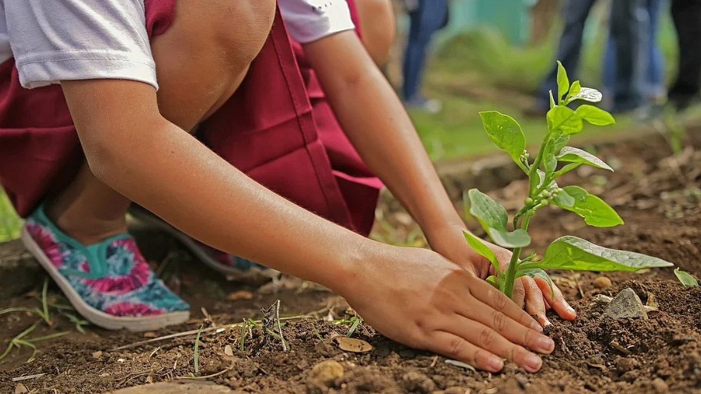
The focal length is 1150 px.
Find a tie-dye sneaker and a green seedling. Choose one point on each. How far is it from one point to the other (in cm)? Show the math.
Tie-dye sneaker: at (104, 278), depth ≈ 116.0 cm
Green seedling: at (551, 194), depth ≈ 86.1 cm
Gap in the image plane ≈ 40.8 cm
Depth gap = 116.0 − 86.1 = 29.9 cm
Distance = √(gap in the image plane² + depth gap²) = √(40.8² + 29.9²) = 50.6 cm
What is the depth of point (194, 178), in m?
0.880
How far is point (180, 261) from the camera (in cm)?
132.1
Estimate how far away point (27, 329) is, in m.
1.151
